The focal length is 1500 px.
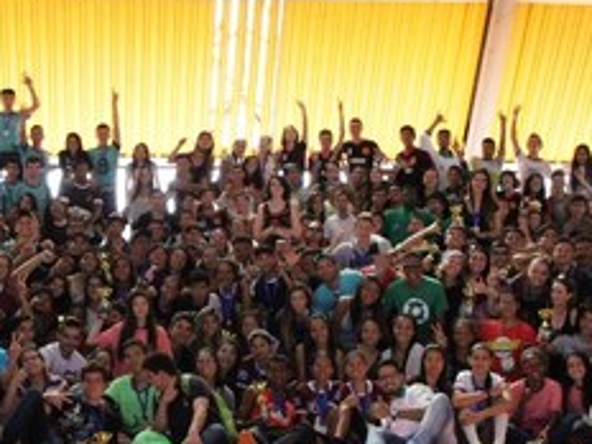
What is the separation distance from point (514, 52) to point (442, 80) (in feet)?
3.65

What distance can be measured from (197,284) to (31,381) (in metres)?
2.27

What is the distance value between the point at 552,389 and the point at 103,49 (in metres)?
10.5

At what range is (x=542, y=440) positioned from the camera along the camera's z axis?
1347 cm

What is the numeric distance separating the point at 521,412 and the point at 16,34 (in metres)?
10.9

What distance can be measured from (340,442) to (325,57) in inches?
404

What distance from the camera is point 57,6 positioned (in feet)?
70.0

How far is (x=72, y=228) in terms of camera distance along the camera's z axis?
1563 cm

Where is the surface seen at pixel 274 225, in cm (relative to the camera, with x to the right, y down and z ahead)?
(-24, 4, 1655)

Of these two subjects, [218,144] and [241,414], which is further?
[218,144]

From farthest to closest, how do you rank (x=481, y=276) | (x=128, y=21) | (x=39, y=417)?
(x=128, y=21) → (x=481, y=276) → (x=39, y=417)

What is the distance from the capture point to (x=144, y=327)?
1328 cm

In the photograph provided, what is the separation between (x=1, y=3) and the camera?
2123 cm

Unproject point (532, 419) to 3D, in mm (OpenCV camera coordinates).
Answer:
(2109, 1775, 13501)

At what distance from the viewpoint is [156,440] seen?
12006 millimetres

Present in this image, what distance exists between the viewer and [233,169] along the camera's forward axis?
57.0 feet

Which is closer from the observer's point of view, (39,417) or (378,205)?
(39,417)

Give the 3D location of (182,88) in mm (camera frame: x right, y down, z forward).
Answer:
(-1678, -1968, 22131)

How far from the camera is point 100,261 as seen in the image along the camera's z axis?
1463 centimetres

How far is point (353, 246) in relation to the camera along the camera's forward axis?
618 inches

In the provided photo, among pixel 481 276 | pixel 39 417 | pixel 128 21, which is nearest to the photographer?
pixel 39 417

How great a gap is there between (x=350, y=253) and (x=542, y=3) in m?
7.79
